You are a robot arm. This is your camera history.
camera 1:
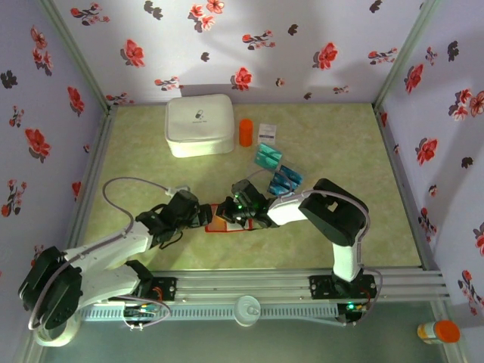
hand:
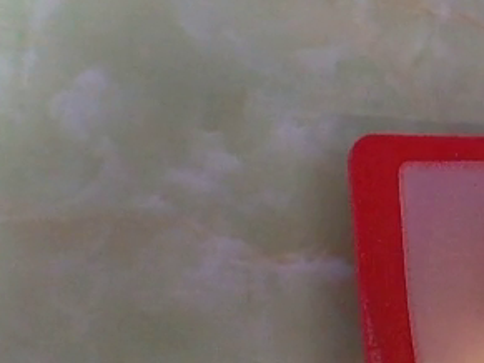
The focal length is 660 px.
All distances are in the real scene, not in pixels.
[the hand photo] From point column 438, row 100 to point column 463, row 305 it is 4.9 cm.
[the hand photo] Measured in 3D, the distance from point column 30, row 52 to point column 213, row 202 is 5.1 cm.
